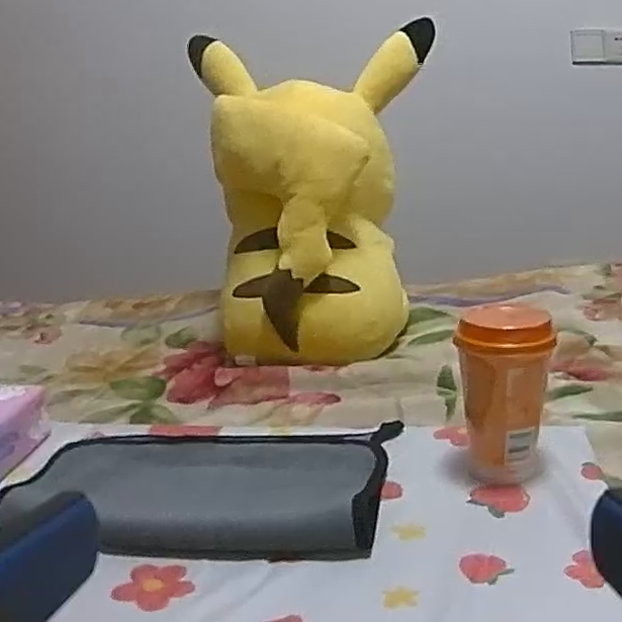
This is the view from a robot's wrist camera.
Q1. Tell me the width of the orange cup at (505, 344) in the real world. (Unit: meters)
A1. Probably around 0.065 m.

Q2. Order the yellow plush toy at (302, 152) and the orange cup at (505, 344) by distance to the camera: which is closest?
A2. Should be the orange cup.

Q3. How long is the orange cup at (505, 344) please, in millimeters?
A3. 144 mm or so.

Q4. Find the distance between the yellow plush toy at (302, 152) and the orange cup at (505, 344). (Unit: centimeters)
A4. approx 40.7 cm

